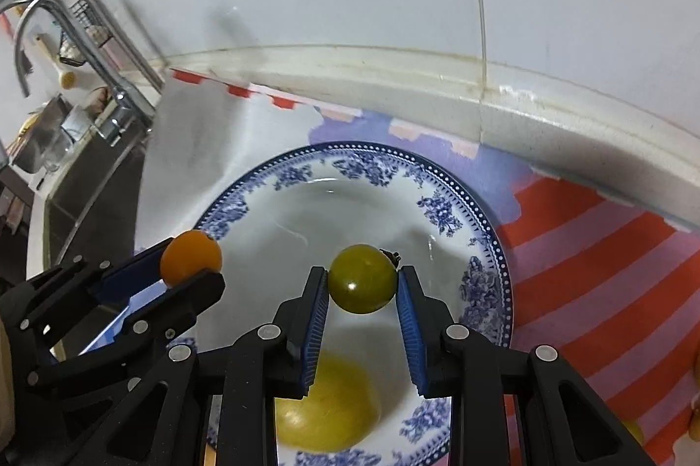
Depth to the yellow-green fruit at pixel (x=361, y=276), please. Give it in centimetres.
That's 11.2 cm.
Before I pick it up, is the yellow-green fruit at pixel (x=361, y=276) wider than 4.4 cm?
no
